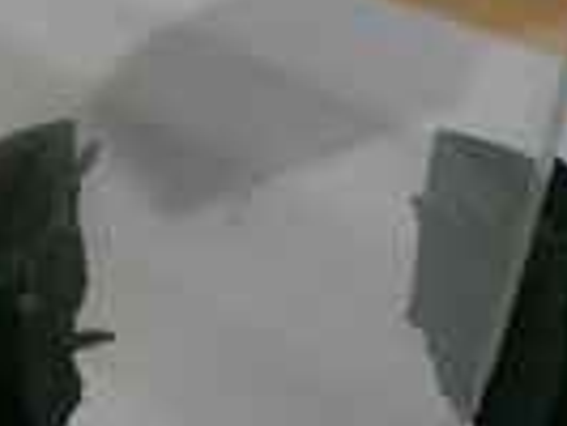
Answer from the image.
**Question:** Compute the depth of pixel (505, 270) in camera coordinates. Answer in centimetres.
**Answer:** I'd estimate 8.7 centimetres.

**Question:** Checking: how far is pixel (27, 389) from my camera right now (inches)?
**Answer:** That's 3.0 inches.

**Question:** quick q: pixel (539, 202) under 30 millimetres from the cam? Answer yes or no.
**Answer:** no

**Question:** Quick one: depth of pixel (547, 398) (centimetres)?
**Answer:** 8.2 centimetres from the camera.

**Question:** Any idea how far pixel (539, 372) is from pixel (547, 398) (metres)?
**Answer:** Looks like 0.003 metres.

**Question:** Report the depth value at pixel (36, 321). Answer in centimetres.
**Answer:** It's about 7.9 centimetres away.

